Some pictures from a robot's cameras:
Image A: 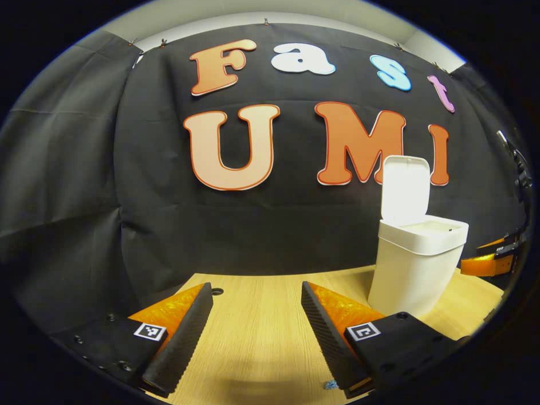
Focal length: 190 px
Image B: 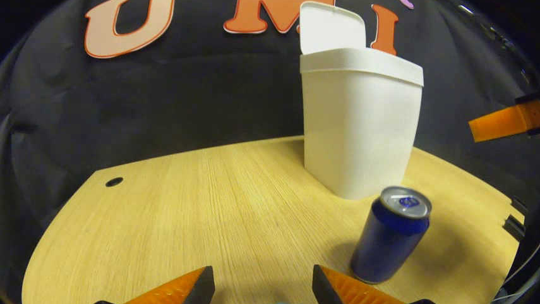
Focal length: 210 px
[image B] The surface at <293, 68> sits 55.5 cm from the camera.
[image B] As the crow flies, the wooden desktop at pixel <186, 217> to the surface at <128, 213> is 13.4 cm.
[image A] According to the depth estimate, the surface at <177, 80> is 50.7 cm from the camera.
